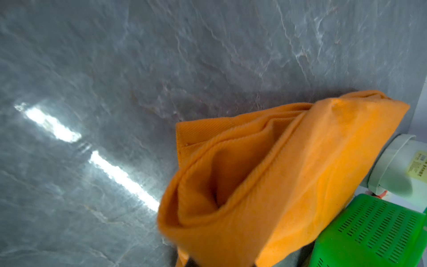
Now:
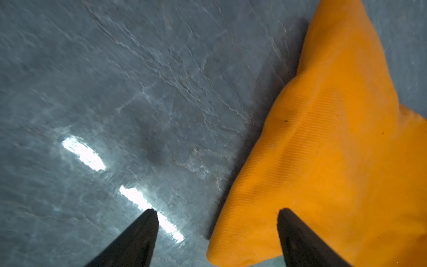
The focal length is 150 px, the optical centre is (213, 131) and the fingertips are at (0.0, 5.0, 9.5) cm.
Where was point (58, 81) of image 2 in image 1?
out of view
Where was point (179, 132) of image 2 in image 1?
[141, 58]
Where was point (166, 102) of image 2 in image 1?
[118, 4]
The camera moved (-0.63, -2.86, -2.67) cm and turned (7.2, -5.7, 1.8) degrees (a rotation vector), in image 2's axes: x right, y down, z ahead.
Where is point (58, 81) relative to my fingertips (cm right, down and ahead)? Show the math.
Same point in image 1: out of view, so can't triangulate
Depth by eye: about 9.0 cm
Right of the camera: about -9.4 cm
Down from the camera: about -2.8 cm
From the fingertips = (right, down, depth) - fingertips = (-9.4, -2.8, 9.0) - (0.0, 5.0, 9.5) = (-9.4, -7.8, -0.5) cm
Between the fingers? no
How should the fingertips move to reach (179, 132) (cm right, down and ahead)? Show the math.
Same point in image 1: (141, 58)
Lens distortion: small
With the camera's turn undone = (141, 58) rotated by (-7.2, 5.7, -1.8) degrees = (160, 84)
Parallax in y = 84 - 132 = -48 px
Pixels from centre = 84 - 131 = -47 px
Depth = (focal length * move down - pixels from centre * move ahead) / parallax = (150 * (-2.86) - (-47) * (-2.67)) / (-48) = (-429 - 125.49) / (-48) = -554.49 / (-48) = 11.6 cm
Right of the camera = (x - centre x) * depth / focal length = (179 - 213) * 11.6 / 150 = -2.6 cm
Down from the camera = (y - centre y) * depth / focal length = (132 - 131) * 11.6 / 150 = 0.1 cm
From the fingertips = (right, down, depth) - fingertips = (-2.6, 0.1, 11.6) - (0.0, 5.0, 9.5) = (-2.6, -4.9, 2.1) cm
Between the fingers? no
